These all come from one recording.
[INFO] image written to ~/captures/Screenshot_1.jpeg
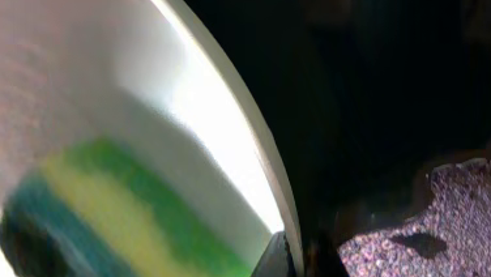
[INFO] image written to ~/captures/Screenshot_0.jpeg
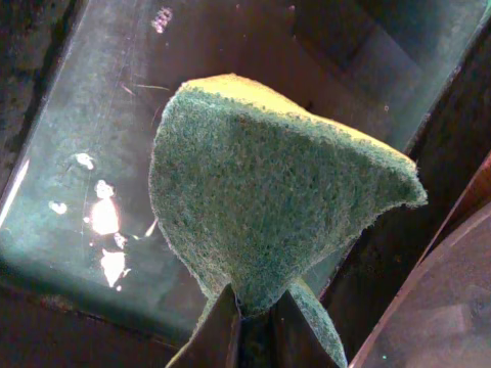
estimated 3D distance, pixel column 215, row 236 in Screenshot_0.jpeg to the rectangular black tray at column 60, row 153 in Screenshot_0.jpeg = 11 centimeters
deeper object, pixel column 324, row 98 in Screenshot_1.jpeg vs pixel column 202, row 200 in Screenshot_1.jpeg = Pixel column 202, row 200 in Screenshot_1.jpeg
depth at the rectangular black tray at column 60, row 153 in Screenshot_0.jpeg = 16 centimeters
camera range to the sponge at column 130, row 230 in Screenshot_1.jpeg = 14 centimeters
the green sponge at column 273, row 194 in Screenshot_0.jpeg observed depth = 8 centimeters
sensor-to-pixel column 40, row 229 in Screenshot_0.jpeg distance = 16 centimeters
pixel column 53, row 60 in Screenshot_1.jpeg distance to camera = 13 centimeters
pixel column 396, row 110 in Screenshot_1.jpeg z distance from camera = 9 centimeters
